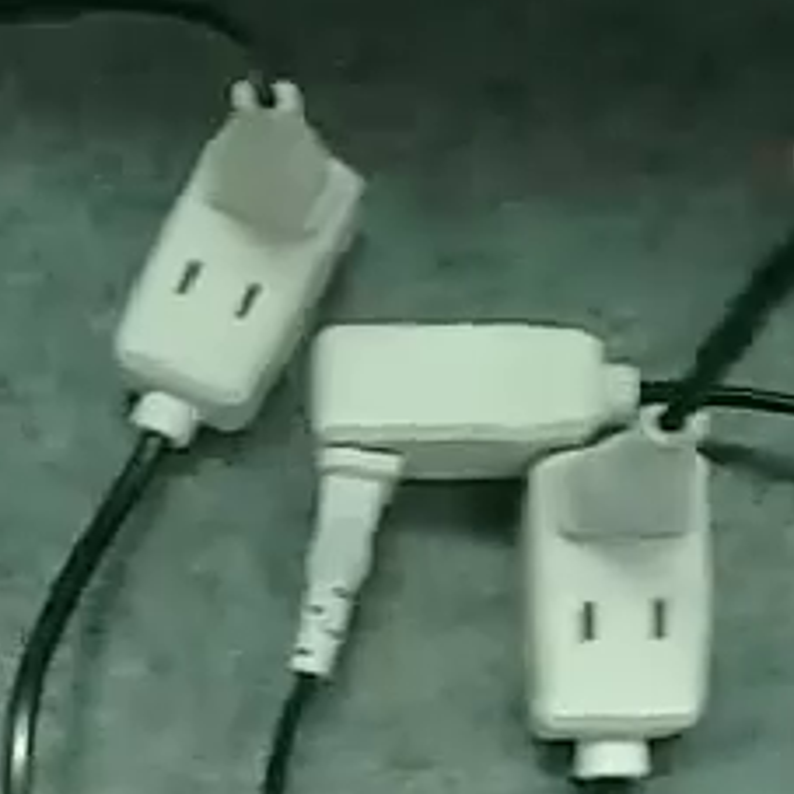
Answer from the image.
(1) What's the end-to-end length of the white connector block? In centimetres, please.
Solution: Maybe 5.7cm.
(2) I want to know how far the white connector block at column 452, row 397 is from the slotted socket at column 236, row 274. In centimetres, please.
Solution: 4.7cm
